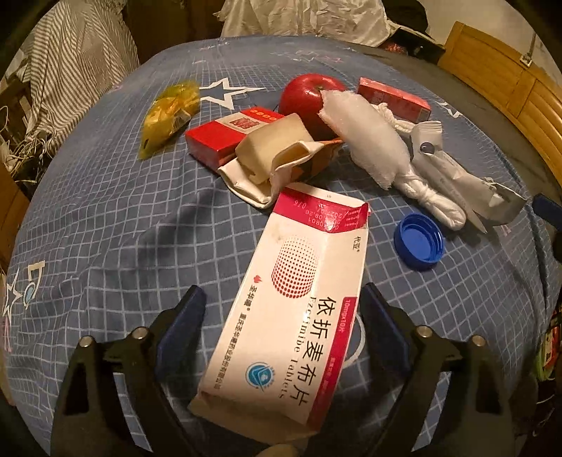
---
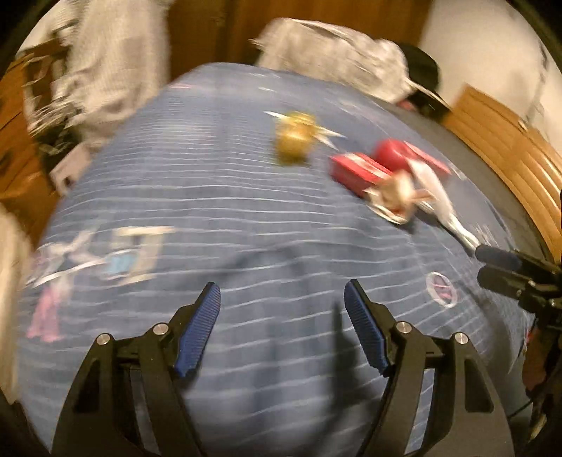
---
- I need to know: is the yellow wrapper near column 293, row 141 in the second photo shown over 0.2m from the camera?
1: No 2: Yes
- 2
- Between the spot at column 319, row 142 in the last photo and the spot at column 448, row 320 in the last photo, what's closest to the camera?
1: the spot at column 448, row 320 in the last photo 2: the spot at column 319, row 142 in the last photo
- 1
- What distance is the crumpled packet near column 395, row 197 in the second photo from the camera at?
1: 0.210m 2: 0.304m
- 1
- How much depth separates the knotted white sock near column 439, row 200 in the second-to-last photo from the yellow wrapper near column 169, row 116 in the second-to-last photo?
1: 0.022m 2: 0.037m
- 2
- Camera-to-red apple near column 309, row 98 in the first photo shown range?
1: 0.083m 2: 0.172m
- 2
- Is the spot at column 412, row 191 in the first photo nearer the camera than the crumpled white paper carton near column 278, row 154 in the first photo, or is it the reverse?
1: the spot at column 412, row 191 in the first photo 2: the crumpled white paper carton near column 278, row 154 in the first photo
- 2
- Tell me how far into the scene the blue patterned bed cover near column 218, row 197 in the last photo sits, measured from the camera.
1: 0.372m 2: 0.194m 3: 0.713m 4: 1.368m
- 2
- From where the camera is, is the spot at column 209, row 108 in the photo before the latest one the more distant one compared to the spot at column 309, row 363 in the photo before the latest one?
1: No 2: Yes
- 2
